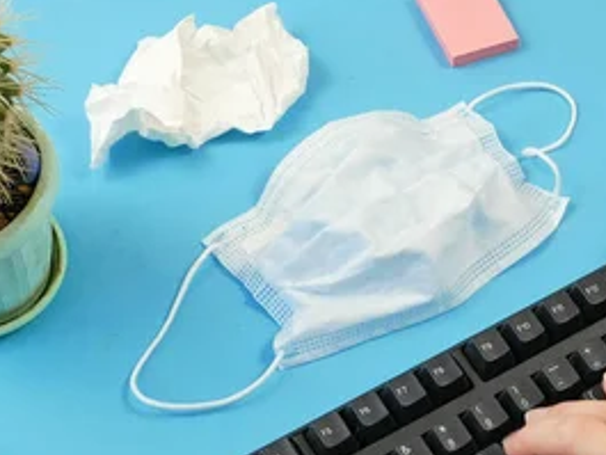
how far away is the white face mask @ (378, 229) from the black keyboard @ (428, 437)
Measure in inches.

About 4.9 in

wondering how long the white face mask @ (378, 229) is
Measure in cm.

About 25.2 cm

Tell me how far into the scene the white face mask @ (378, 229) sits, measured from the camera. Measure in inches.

About 39.8 in

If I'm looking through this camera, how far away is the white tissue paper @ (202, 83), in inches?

About 41.3 in

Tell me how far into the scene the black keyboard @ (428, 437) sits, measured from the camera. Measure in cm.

About 94.3 cm

